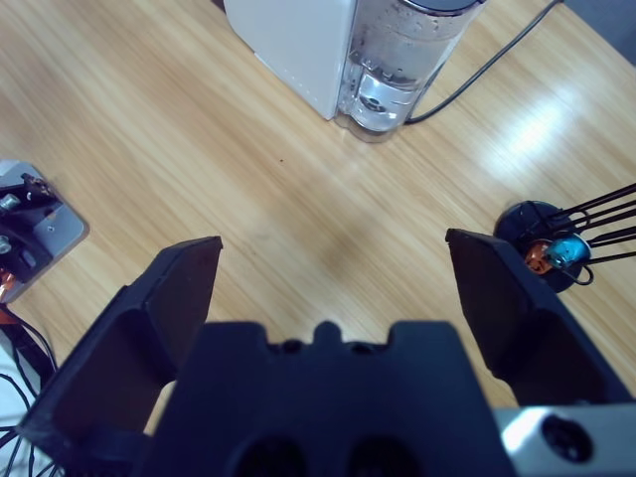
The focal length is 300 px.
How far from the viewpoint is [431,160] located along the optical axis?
0.357 metres

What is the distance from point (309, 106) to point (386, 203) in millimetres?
148

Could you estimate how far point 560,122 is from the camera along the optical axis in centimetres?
38.6

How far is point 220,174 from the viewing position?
327 mm

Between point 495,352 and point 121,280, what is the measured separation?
330mm

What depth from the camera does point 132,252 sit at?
0.302 m

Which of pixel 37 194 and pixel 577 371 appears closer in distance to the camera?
pixel 577 371

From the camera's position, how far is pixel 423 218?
13.49 inches

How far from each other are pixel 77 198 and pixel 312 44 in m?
0.285

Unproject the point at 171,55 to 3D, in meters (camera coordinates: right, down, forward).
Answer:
(-0.184, -0.235, 0.347)

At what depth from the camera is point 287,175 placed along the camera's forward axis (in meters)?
0.335

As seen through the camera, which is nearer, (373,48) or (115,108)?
(373,48)

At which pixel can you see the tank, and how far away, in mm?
[397,60], 235 mm

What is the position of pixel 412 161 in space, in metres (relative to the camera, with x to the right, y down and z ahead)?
(0.104, -0.110, 0.354)

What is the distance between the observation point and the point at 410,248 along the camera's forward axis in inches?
13.16

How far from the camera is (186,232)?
0.312 metres

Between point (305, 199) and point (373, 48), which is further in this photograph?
point (305, 199)

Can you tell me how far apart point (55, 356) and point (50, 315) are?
0.130 ft
